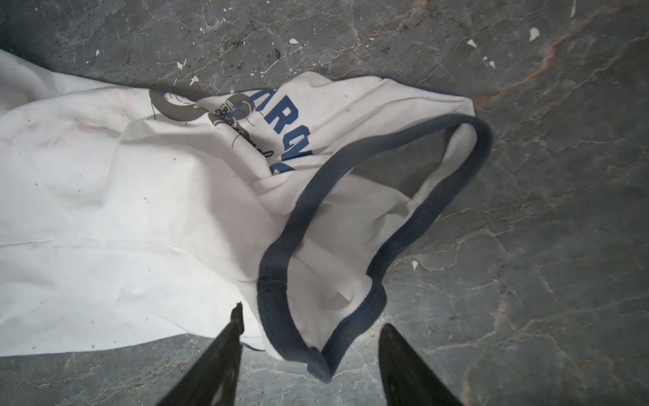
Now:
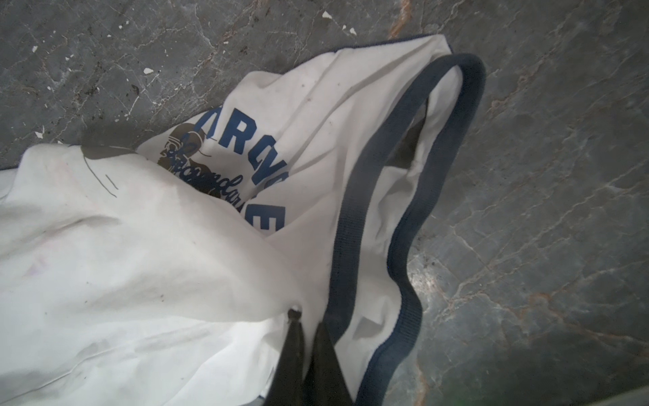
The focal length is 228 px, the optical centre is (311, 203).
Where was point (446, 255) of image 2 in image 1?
[524, 289]
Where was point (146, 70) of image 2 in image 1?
[292, 40]
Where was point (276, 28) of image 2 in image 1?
[421, 41]
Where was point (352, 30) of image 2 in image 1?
[491, 63]
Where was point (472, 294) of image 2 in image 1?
[540, 333]
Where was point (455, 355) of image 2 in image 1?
[507, 383]
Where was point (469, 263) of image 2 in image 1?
[544, 303]
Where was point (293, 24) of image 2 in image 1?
[438, 42]
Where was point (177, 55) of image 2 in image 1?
[324, 36]
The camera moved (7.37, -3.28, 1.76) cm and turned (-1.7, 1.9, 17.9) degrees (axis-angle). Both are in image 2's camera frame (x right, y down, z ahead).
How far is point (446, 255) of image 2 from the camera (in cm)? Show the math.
Match in image 1: (524, 289)
Lens distortion: small
With the camera's turn undone = (524, 289) rotated by (1.7, -1.9, -17.9) degrees = (523, 213)
Disparity in x = 523 - 446 = 77 px
Pixels from centre = 523 - 311 = 212 px
Depth = (focal length * move right - pixels from centre * move ahead) / disparity = (228 * 7.37 - 212 * 1.76) / 77 = (1680.36 - 373.12) / 77 = 1307.24 / 77 = 17.0 cm
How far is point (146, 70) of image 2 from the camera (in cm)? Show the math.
Match in image 1: (292, 40)
Lens distortion: small, but non-square pixels can throw off triangulation
Depth by eye: about 20.2 cm
